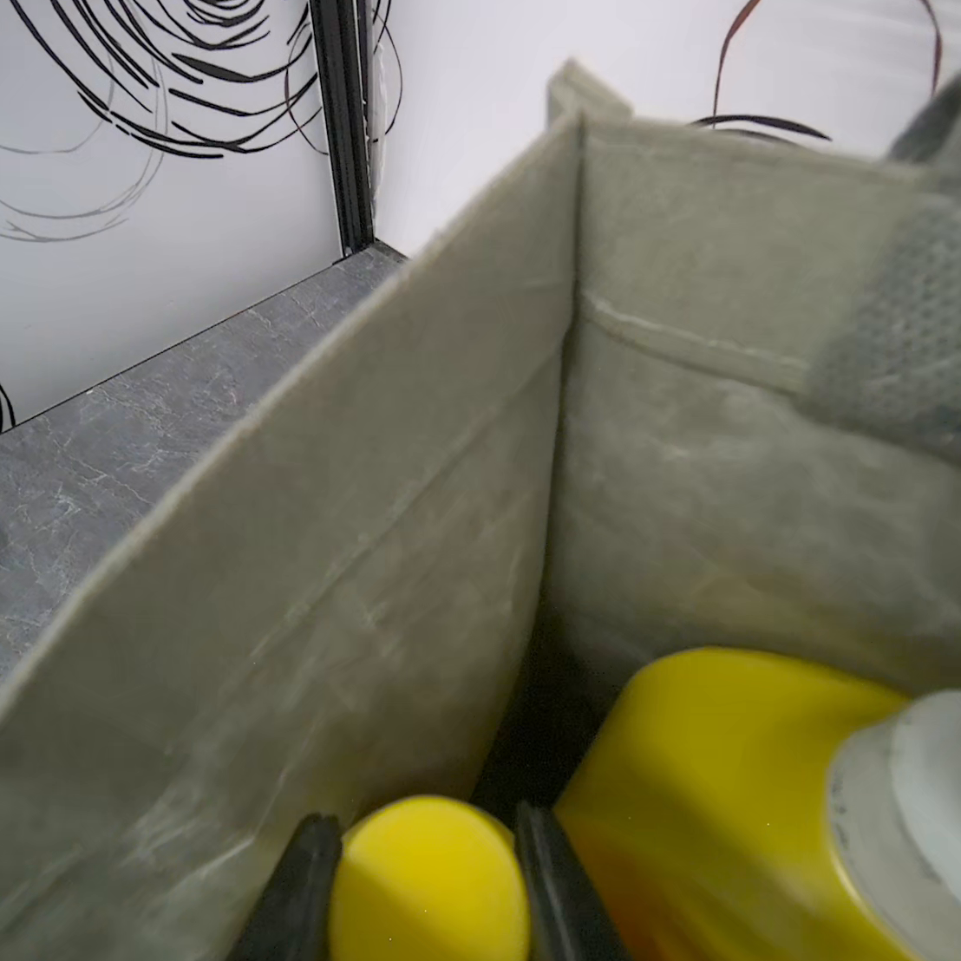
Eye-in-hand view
Input: Always grabbing the leftmost remaining item in view, which of the small bottle at pixel (428, 899) or the big yellow pump bottle at pixel (734, 847) gets picked second?
Output: the big yellow pump bottle
Input: Shifting the big yellow pump bottle at pixel (734, 847) which way, left or right in the camera view, would widen the horizontal gap between it and the small bottle at pixel (428, 899)?
Output: right
Input: With focus locked on the small bottle at pixel (428, 899), does the big yellow pump bottle at pixel (734, 847) sit behind the focus or in front of the focus?
Output: behind the focus
Input: With view-space z negative in front of the camera, would the big yellow pump bottle at pixel (734, 847) or the small bottle at pixel (428, 899) have a z of greater magnitude? Answer the big yellow pump bottle at pixel (734, 847) or the small bottle at pixel (428, 899).
Output: the big yellow pump bottle
